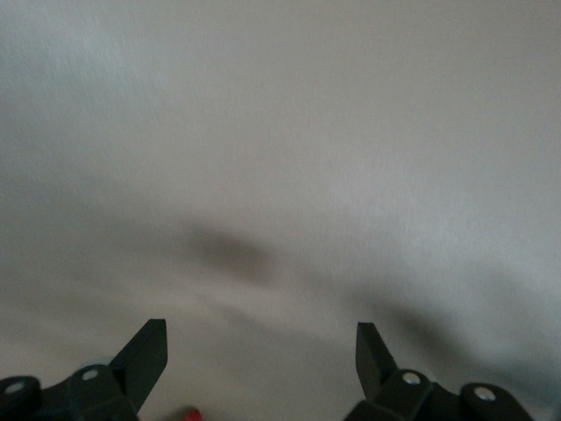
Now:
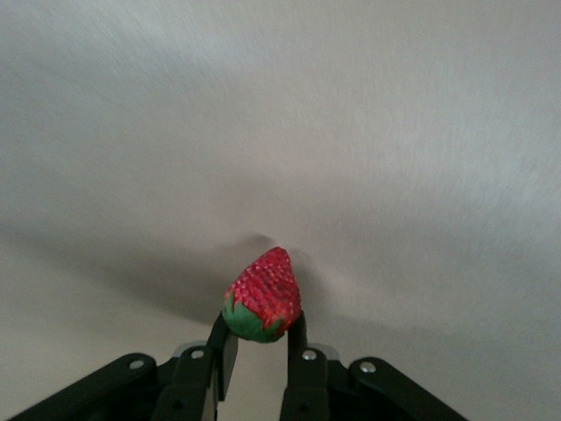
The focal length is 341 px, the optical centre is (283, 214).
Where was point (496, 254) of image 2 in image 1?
[330, 399]
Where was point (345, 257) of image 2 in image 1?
[227, 403]
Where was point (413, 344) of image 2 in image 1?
out of view
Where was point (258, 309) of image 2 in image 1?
out of view
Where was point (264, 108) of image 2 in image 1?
[172, 304]
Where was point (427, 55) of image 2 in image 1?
[284, 277]
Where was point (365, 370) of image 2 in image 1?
on the gripper
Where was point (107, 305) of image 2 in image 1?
out of view
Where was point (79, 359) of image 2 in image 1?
out of view
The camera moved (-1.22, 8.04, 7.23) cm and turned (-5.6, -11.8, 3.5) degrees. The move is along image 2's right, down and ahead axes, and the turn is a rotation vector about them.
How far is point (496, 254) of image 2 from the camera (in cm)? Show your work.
Match in image 1: (330, 399)
Lens distortion: small
Corrected for the turn = (330, 399) rotated by (5.6, 11.8, -3.5) degrees = (411, 361)
Parallax in y = 361 - 254 = 107 px
Pixels from centre = 361 - 214 = 147 px
Depth = (focal length * move down - pixels from centre * move ahead) / parallax = (341 * 8.04 - 147 * 7.23) / 107 = (2741.64 - 1062.81) / 107 = 1678.83 / 107 = 15.7 cm
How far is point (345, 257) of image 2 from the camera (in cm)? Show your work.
Match in image 1: (227, 403)
Lens distortion: small
Corrected for the turn = (227, 403) rotated by (5.6, 11.8, -3.5) degrees = (309, 361)
Parallax in y = 361 - 257 = 104 px
Pixels from centre = 361 - 214 = 147 px
Depth = (focal length * move down - pixels from centre * move ahead) / parallax = (341 * 8.04 - 147 * 7.23) / 104 = (2741.64 - 1062.81) / 104 = 1678.83 / 104 = 16.1 cm
